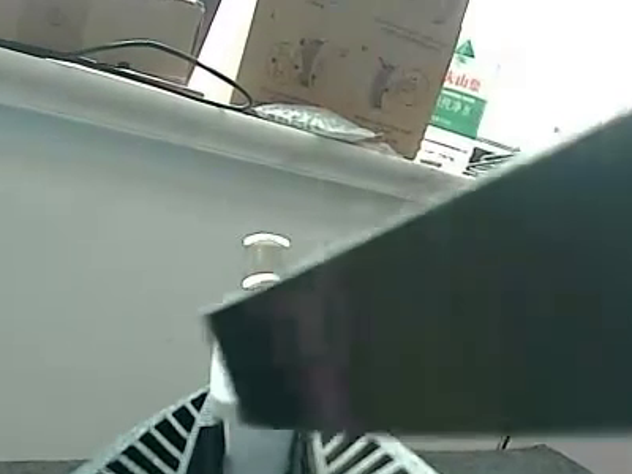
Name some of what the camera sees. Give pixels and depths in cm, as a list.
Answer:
- blurred dark bar (511, 305): 6.3 cm

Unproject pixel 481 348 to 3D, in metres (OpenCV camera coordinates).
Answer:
(0.015, 0.010, 0.066)

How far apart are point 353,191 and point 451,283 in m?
0.514

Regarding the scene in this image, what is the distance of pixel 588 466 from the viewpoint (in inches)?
33.69

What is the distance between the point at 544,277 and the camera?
0.061 metres

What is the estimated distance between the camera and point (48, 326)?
0.467 metres

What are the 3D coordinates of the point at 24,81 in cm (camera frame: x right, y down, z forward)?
(-16.3, -8.7, 40.0)

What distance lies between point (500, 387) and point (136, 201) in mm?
440

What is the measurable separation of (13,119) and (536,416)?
421 millimetres

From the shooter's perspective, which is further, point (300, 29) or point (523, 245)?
point (300, 29)

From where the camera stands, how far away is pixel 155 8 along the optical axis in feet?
1.494

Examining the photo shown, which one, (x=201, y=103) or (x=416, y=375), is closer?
(x=416, y=375)

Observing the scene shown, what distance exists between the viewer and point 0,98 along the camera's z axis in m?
0.400

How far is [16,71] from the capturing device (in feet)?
1.292

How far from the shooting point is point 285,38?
0.536m

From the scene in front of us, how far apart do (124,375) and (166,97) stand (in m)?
0.202

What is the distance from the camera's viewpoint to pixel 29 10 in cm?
40.0

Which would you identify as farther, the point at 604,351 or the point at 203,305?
the point at 203,305
